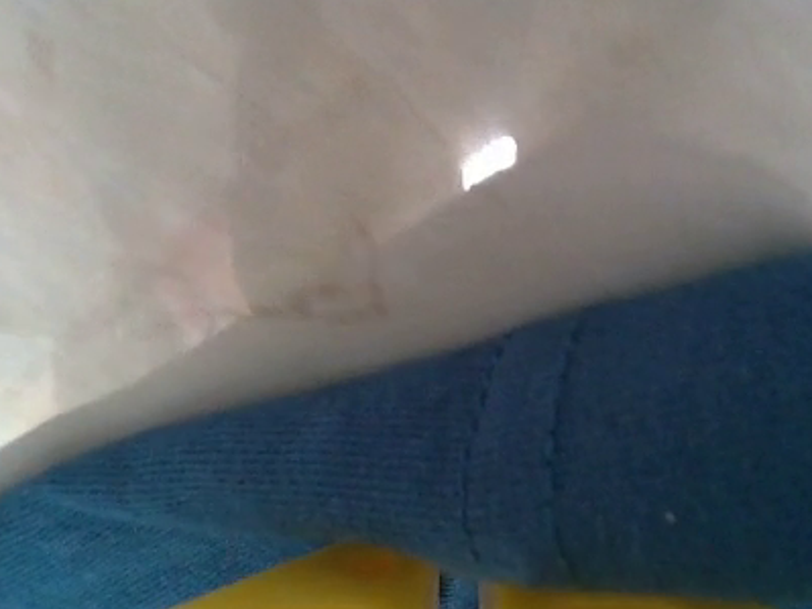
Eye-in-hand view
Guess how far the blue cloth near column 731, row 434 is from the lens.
About 5.7 cm.
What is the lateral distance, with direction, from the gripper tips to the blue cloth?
Right: 1.9 cm.
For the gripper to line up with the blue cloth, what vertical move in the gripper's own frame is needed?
Up: 3.5 cm.
